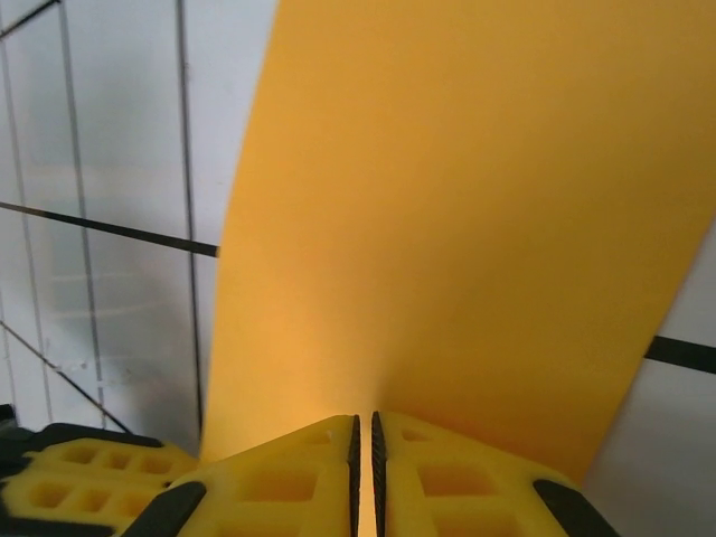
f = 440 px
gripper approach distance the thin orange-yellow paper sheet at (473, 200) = 1.3 cm
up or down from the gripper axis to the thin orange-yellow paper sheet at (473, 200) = up
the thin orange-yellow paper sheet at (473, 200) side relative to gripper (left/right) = right
